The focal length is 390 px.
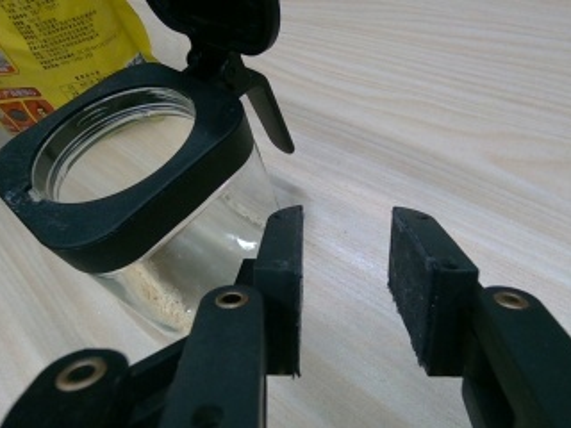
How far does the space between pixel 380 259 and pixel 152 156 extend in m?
0.16

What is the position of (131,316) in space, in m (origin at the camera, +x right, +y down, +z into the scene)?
(-0.072, 0.048, 0.187)

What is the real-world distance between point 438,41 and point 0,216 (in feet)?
1.02

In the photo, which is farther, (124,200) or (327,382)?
(327,382)

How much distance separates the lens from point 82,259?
0.363ft

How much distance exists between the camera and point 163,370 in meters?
0.07

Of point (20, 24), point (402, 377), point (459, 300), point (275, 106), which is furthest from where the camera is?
point (20, 24)

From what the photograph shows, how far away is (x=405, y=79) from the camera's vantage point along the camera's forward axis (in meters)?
0.25

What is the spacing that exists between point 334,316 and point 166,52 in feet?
0.92

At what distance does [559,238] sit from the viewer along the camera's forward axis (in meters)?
0.16

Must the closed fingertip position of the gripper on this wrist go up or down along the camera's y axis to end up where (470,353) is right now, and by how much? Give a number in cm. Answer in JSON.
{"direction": "down", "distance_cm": 2.0}

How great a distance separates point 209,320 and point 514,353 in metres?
0.05

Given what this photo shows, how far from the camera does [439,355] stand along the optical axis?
0.247 ft

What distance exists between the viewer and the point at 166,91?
0.486 ft

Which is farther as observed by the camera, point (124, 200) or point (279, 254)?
point (124, 200)

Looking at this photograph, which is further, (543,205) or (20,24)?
(20,24)

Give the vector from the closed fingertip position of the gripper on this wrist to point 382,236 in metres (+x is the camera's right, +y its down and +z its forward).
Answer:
(0.030, 0.004, 0.072)

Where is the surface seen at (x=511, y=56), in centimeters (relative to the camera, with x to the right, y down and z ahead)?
(15.0, -10.5, 24.5)

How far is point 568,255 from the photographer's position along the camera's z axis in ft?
0.52

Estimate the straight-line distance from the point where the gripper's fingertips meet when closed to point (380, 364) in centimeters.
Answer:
6.7

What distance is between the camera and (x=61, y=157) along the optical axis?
14.9 centimetres

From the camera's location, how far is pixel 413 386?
0.14m

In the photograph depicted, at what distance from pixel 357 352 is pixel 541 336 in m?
0.10

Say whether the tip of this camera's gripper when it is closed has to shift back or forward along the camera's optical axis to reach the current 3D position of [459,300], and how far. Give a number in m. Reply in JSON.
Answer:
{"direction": "back", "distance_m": 0.040}

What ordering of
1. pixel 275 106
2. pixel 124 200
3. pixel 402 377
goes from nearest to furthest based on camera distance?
pixel 124 200 < pixel 402 377 < pixel 275 106

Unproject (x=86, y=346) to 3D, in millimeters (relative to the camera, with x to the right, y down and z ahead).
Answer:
(-91, 61, 185)
